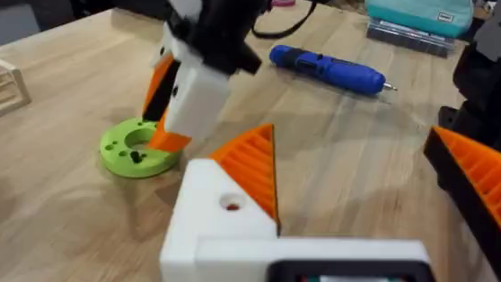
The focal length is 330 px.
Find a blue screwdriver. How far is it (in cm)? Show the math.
Pixel: (348, 75)
Edges: (329, 83), (336, 58)
Size in the image = sqrt((336 - 329)^2 + (83 - 58)^2) = 26 px
True size ≈ 4.3 cm
Depth = focal length * true size / size in the image = 330 * 4.3 / 26 = 54.6 cm
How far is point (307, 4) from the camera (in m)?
0.92
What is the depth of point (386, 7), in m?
0.76
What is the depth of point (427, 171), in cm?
42.8
